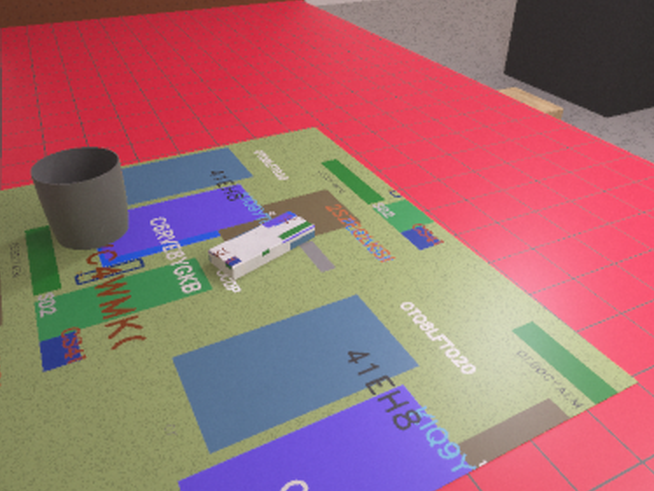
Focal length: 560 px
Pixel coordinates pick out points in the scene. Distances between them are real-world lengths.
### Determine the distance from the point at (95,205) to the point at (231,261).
14cm

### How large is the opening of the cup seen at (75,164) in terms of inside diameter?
8cm

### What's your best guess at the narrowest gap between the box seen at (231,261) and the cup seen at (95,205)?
10cm

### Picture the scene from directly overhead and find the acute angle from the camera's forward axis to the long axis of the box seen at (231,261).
45 deg

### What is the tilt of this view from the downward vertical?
55 deg

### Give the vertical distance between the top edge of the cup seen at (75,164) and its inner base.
7cm

